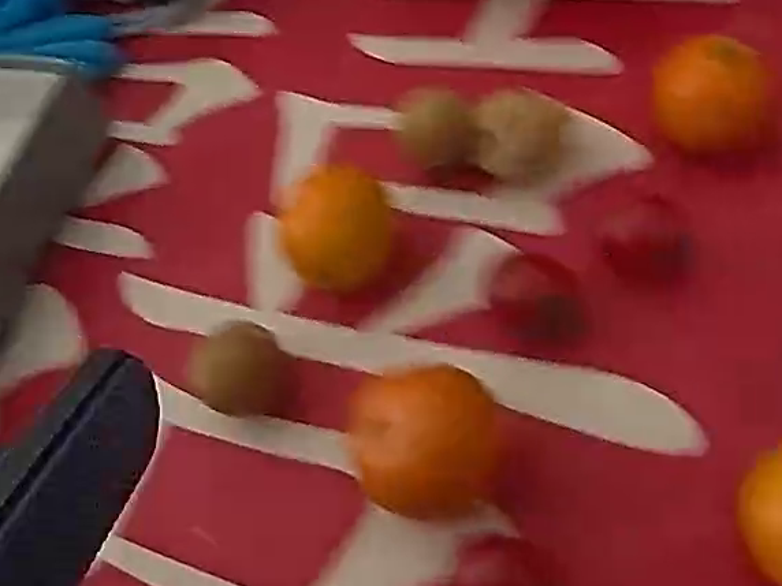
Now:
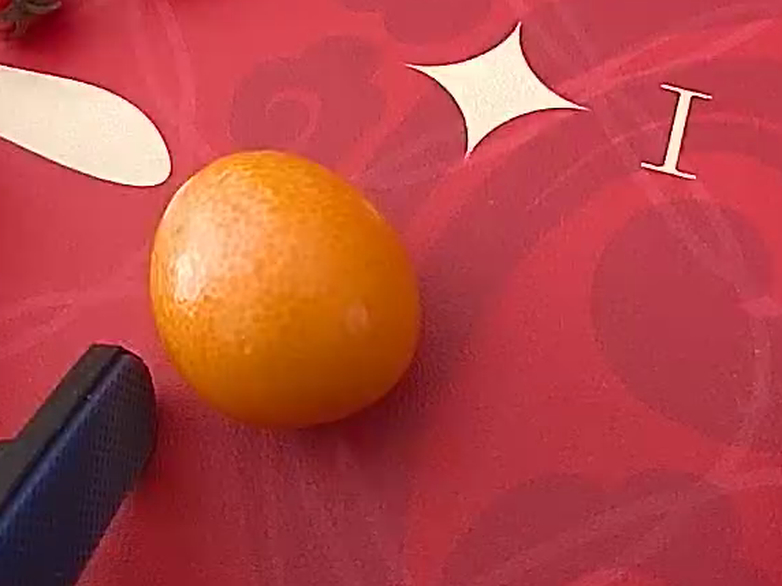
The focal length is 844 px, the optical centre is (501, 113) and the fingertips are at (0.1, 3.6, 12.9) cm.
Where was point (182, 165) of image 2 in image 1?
[717, 440]
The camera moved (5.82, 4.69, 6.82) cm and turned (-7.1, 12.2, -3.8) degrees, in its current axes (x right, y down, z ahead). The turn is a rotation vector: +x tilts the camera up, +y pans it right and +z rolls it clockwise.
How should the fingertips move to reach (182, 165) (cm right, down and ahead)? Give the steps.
In image 1: (717, 440)
Lens distortion: too large to triangulate
Depth by eye ≈ 13.7 cm
Right of the camera ≈ -5.5 cm
Down from the camera ≈ 0.9 cm
From the fingertips = (right, down, depth) − fingertips = (-5.5, 0.9, 13.7) − (0.1, 3.6, 12.9) = (-5.6, -2.7, 0.8) cm
Between the fingers? no
